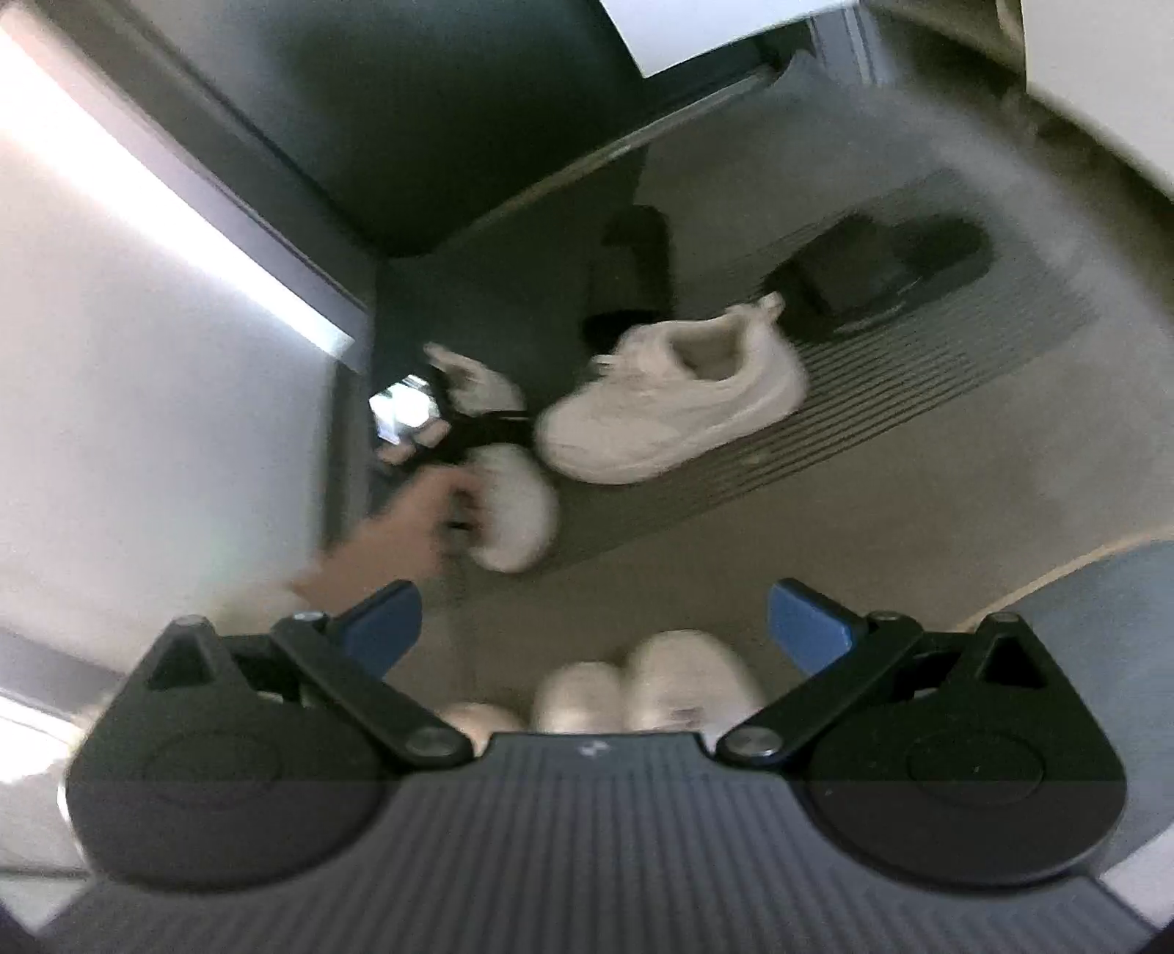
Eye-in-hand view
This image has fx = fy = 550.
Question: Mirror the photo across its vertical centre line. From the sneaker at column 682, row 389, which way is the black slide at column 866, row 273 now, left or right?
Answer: left

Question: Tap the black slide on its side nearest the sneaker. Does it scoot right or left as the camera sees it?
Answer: right

